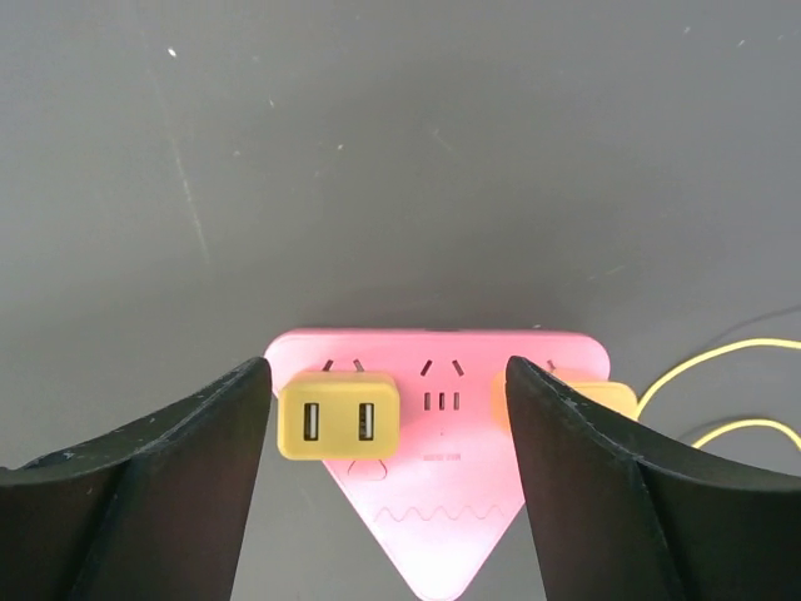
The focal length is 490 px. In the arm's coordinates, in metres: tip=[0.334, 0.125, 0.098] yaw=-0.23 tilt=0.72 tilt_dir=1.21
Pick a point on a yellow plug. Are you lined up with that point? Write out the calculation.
Yellow plug: pixel (334, 413)
Spot straight below the gripper: (373, 326)
Offset right in the picture ≈ -0.017 m
Offset up in the picture ≈ -0.020 m
Picture right, in the arm's axes = (cos(yaw), sin(yaw)) = (cos(-0.23), sin(-0.23)) = (0.974, -0.228)
Picture up, in the arm's axes = (-sin(yaw), cos(yaw)) = (0.228, 0.974)
Move = offset right × picture right + offset up × picture up = -0.017 × (0.974, -0.228) + (-0.020) × (0.228, 0.974) = (-0.021, -0.016) m
Goal = tip + move = (0.334, 0.125) + (-0.021, -0.016) = (0.313, 0.109) m
Length of the move = √((-0.021)² + (-0.016)²) = 0.026 m
Lined up (within 0.02 m)? 0.026 ≥ 0.02, so no
